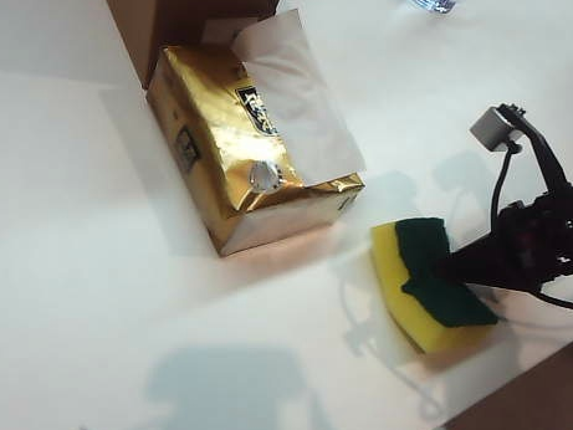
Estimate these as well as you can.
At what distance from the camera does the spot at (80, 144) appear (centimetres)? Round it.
39 centimetres.
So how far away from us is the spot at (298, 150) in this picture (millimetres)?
373 millimetres.
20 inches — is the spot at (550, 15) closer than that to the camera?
No.
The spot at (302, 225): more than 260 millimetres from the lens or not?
Yes.
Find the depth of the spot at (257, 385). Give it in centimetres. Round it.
35 centimetres.
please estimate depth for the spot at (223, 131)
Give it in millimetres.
362 millimetres.
